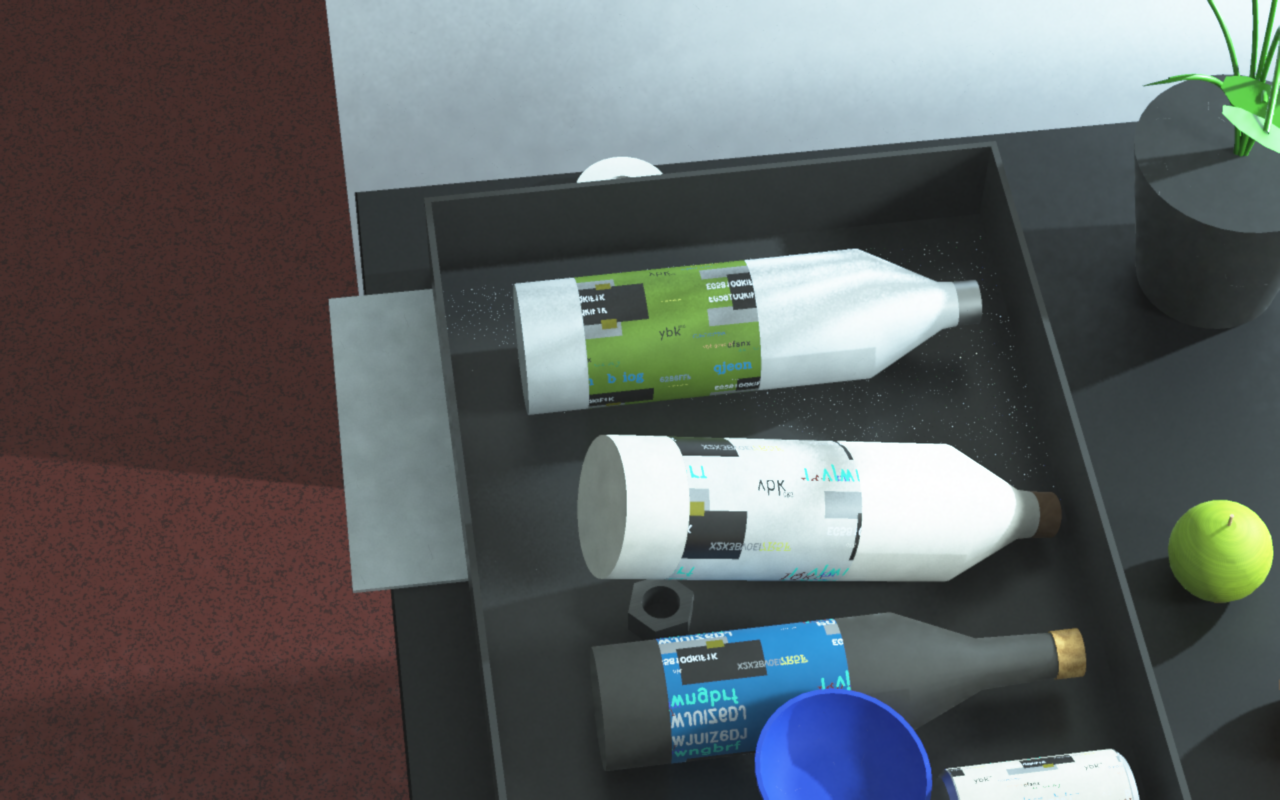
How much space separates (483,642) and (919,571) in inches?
11.05

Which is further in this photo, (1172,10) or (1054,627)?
(1172,10)

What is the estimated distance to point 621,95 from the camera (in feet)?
7.58

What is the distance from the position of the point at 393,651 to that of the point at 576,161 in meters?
0.55

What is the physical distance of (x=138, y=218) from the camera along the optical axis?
2945 millimetres

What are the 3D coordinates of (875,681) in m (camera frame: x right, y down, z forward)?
(0.142, 0.169, 1.626)

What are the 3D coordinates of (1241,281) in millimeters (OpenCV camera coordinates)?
(406, -80, 1826)

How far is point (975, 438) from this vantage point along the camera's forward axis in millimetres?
1821

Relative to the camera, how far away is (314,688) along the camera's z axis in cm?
259.4

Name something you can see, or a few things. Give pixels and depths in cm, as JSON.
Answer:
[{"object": "bottle", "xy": [725, 328], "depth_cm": 177.5}]

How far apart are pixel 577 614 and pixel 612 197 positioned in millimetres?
310

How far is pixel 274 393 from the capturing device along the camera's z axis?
9.202 feet

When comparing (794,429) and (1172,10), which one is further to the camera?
(1172,10)

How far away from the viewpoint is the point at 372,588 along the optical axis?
174.4cm

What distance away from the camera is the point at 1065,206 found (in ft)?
6.40

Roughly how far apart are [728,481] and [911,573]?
0.480ft

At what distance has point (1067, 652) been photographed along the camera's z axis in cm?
166.1
